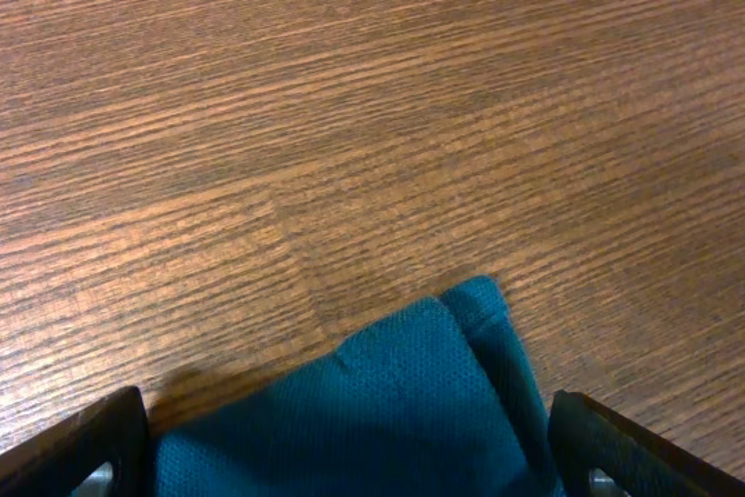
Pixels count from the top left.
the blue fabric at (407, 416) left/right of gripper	Right.
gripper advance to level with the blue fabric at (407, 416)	0.2 inches.
